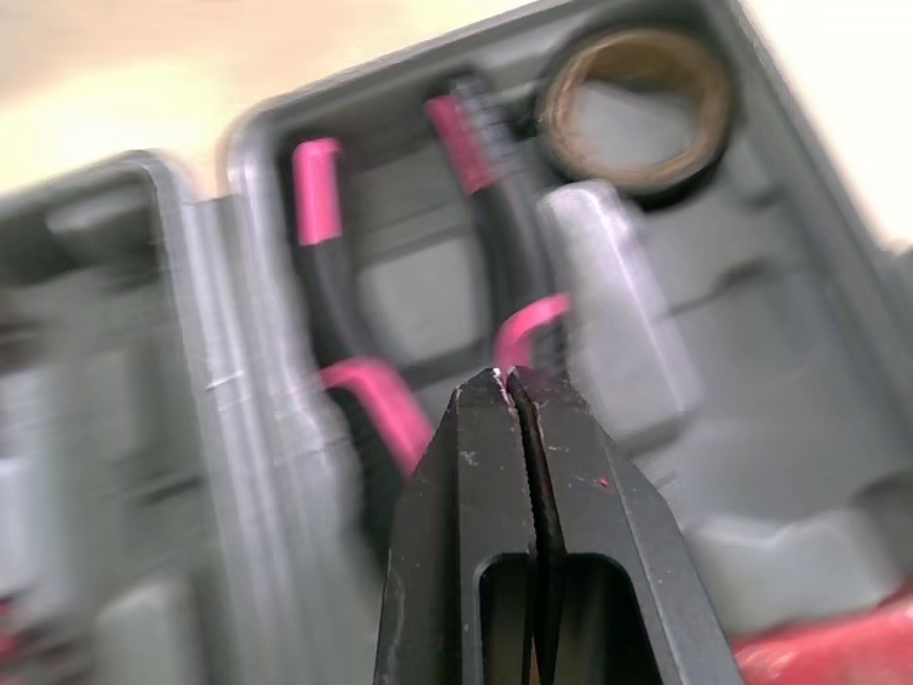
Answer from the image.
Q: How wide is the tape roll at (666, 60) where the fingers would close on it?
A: 1.6 in
